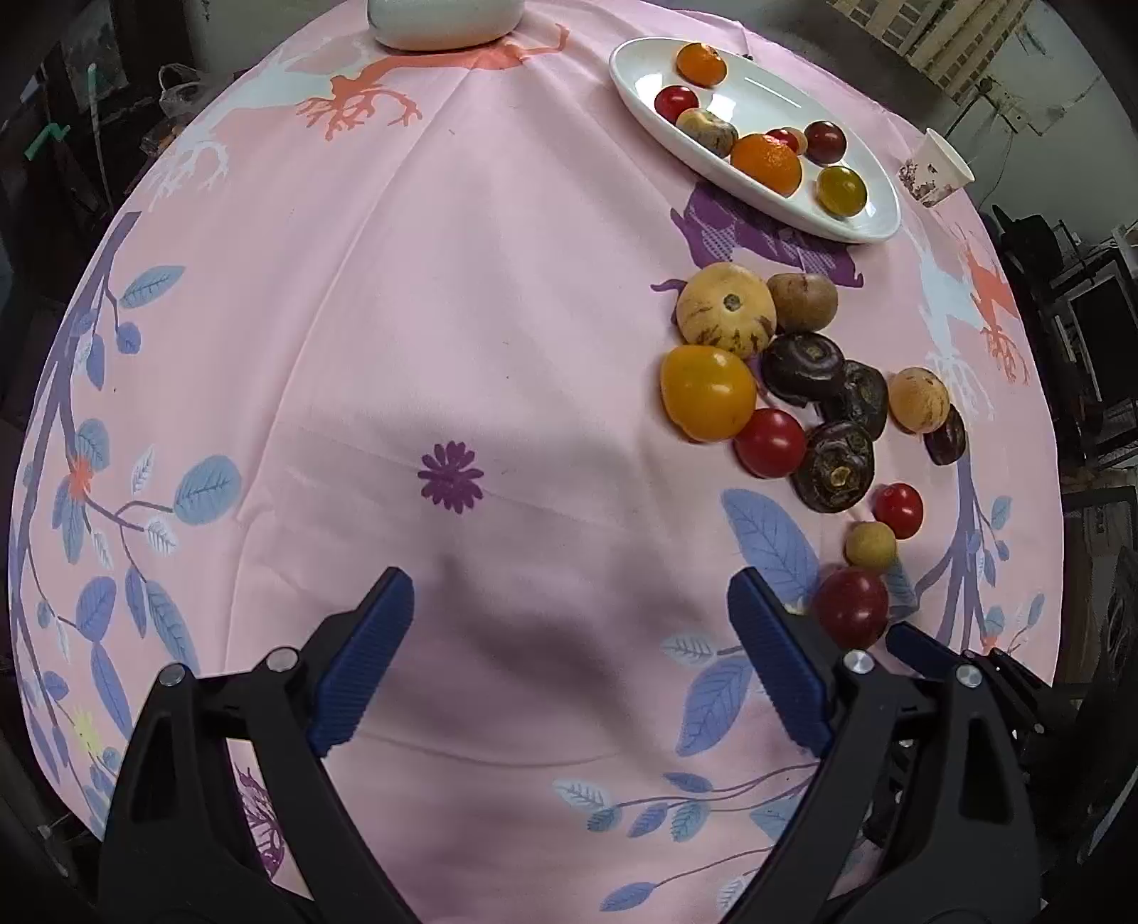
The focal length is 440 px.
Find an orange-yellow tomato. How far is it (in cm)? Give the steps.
Pixel: (705, 383)
Edges: (708, 347), (708, 441)
Span in pixels = 441 - 347 = 94 px
Physical span ≈ 3.8 cm
Distance = focal length * physical span / span in pixels = 440 * 3.8 / 94 = 17.8 cm
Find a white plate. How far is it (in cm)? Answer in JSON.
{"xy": [756, 101], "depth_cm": 27.7}
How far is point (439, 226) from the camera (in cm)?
18.8
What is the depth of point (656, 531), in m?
0.173
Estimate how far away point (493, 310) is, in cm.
18.3
